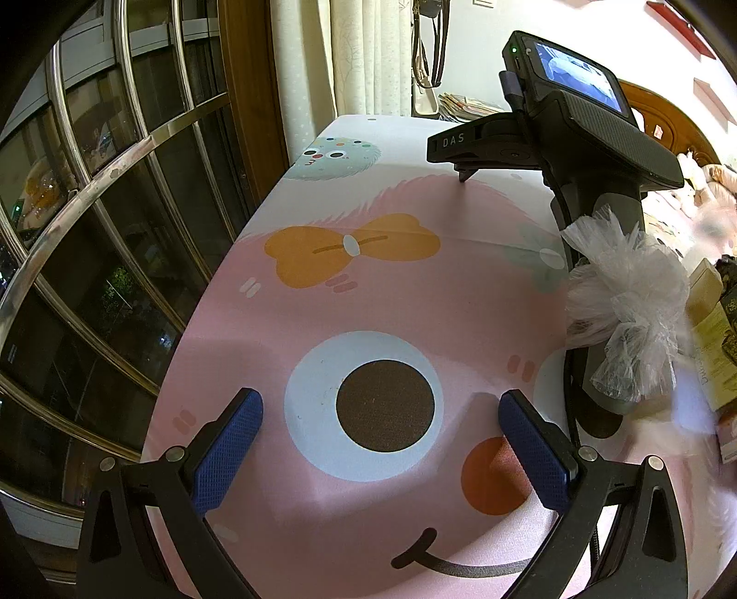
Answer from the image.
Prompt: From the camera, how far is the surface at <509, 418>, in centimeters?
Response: 10.4 centimeters

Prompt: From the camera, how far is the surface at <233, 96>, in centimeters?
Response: 35.9 centimeters

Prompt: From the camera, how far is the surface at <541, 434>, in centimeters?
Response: 7.8 centimeters

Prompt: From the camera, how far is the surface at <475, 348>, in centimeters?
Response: 13.7 centimeters

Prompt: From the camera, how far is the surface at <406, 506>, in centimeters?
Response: 9.6 centimeters

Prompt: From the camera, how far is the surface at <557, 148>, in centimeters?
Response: 9.6 centimeters

